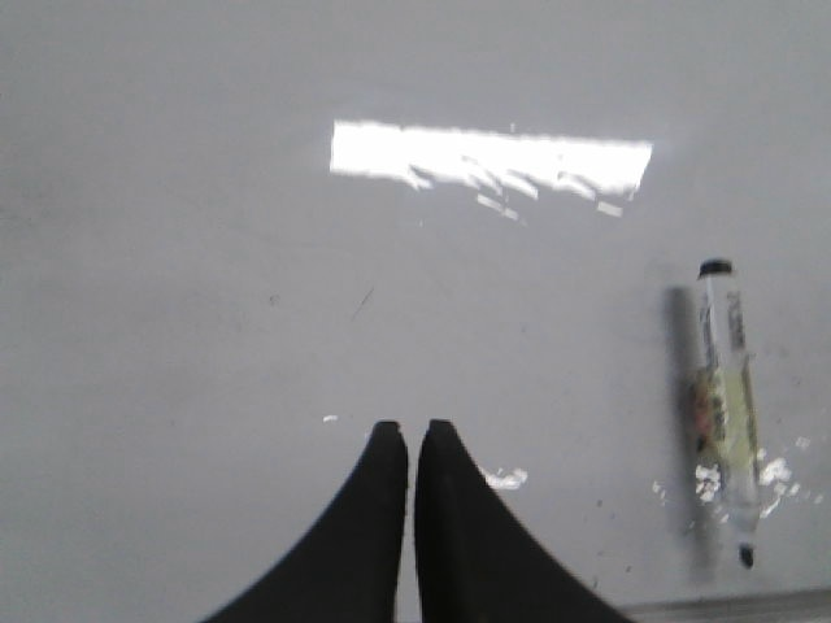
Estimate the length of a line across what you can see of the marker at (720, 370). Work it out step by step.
Actual size ≈ 13.1 cm
Opposite edges: (708, 261), (742, 563)
Size in pixels = √((742 − 708)² + (563 − 261)²) = 304 px
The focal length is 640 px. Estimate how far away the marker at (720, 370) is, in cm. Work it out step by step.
Depth = focal length × actual size / size in pixels = 640 × 13.1 / 304 = 27.6 cm
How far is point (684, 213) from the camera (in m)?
0.313
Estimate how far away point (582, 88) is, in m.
0.312
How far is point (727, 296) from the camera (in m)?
0.284
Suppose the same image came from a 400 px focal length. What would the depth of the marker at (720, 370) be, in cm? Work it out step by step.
Depth = focal length × actual size / size in pixels = 400 × 13.1 / 304 = 17.2 cm
